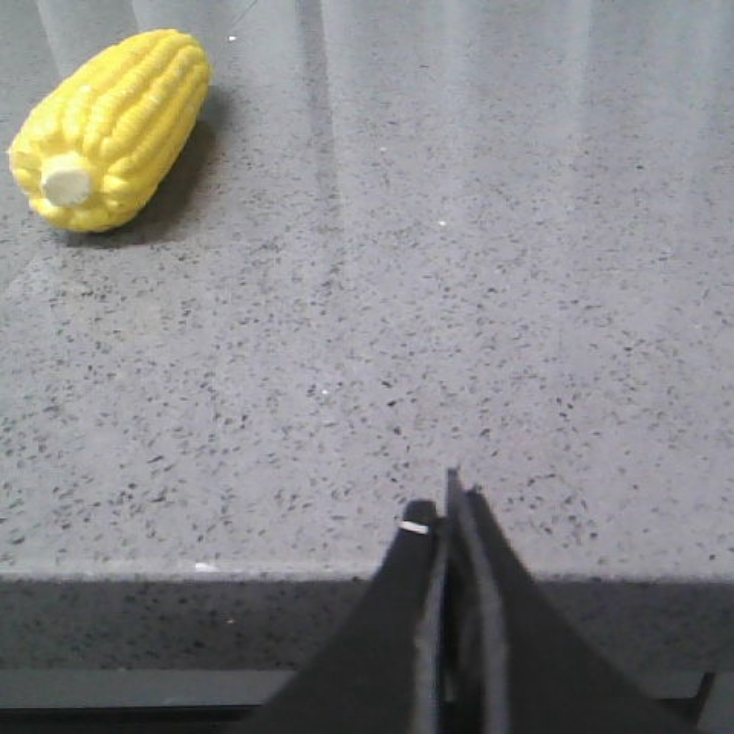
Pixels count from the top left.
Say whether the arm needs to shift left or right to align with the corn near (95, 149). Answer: Left
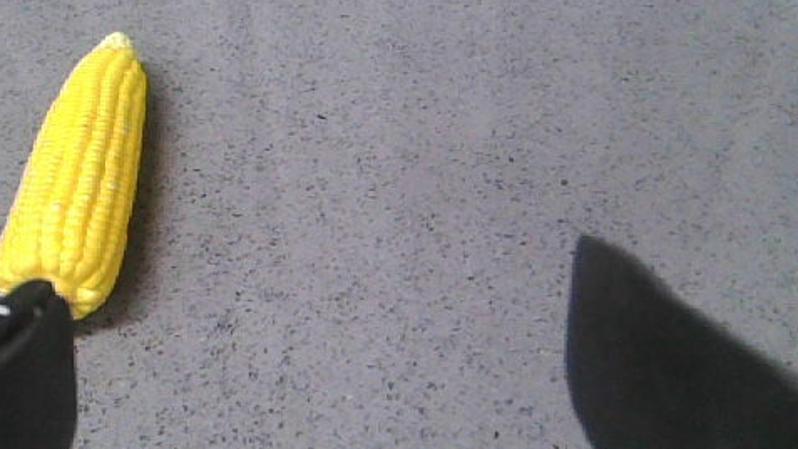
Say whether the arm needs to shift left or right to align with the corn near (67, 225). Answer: Left
